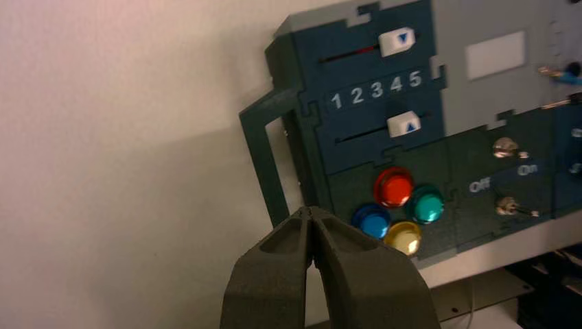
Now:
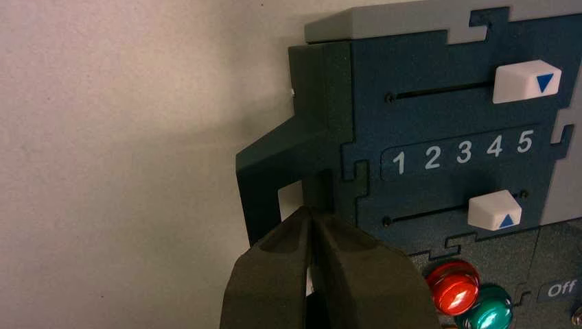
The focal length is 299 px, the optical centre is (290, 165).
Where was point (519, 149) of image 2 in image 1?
[412, 84]
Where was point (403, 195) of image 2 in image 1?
[344, 121]
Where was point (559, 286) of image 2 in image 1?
[477, 183]
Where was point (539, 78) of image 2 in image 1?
[400, 36]
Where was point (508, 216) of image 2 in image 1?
[410, 124]
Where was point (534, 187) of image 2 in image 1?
[432, 109]
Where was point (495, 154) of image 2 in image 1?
[398, 89]
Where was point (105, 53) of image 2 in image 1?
[147, 72]
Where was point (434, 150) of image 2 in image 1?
[356, 90]
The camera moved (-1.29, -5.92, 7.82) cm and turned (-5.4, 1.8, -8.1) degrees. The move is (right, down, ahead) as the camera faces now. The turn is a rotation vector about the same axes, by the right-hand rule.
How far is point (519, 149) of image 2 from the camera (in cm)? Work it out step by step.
In image 1: (412, 84)
Lens distortion: small
With the camera's turn undone = (412, 84) rotated by (5.4, -1.8, 8.1) degrees = (417, 72)
Disparity in x = 417 - 519 = -102 px
Pixels from centre = 417 - 290 = 127 px
Depth = (focal length * move right - pixels from centre * move ahead) / disparity = (299 * (-1.29) - 127 * 7.82) / (-102) = (-385.71 - 993.14) / (-102) = -1378.85 / (-102) = 13.5 cm
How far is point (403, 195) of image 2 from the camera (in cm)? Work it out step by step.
In image 1: (344, 121)
Lens distortion: small
With the camera's turn undone = (344, 121) rotated by (5.4, -1.8, 8.1) degrees = (343, 100)
Disparity in y = 100 - 195 = -95 px
Pixels from centre = 100 - 165 = -65 px
Depth = (focal length * move down - pixels from centre * move ahead) / disparity = (299 * (-5.92) - (-65) * 7.82) / (-95) = (-1770.08 - (-508.3)) / (-95) = -1261.78 / (-95) = 13.3 cm
